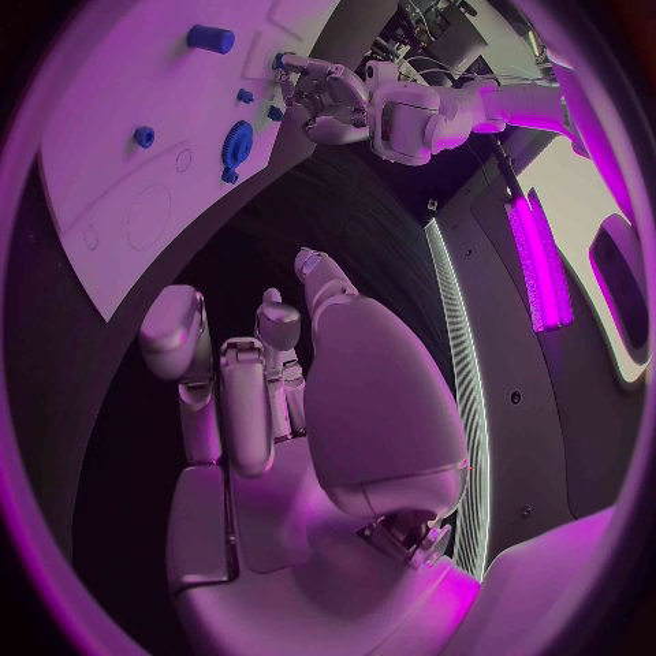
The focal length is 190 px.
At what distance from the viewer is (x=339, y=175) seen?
142.7 cm

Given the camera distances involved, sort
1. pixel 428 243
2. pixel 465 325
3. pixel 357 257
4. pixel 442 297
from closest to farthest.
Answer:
pixel 357 257 < pixel 465 325 < pixel 442 297 < pixel 428 243

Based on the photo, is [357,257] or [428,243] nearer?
[357,257]

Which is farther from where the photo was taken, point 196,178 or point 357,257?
point 357,257

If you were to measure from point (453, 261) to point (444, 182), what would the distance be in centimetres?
123.2

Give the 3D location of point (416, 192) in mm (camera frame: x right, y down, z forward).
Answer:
(1409, -1642, 2313)

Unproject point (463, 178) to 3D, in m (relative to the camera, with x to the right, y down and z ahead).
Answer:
(2.083, -1.764, 1.921)

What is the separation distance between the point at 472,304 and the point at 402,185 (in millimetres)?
1824

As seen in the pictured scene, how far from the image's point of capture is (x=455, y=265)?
1.68 meters

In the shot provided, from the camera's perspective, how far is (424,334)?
45.55 inches

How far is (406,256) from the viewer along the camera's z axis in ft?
4.95

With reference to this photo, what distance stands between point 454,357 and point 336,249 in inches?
48.16

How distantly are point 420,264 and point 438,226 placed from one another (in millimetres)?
1122

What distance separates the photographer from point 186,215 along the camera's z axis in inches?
7.74

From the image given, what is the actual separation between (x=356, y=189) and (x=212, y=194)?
62.89 inches

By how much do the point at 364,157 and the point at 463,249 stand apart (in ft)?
5.60

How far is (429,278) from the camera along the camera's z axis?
1.70 metres

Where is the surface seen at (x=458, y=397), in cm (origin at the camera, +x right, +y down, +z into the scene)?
(102.2, 42.3, 113.8)

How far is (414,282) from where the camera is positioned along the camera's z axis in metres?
1.38

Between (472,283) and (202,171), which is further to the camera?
(472,283)

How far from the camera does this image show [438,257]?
6.537ft

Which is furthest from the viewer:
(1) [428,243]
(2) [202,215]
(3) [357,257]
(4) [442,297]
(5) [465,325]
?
(1) [428,243]

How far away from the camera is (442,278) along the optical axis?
5.909 feet
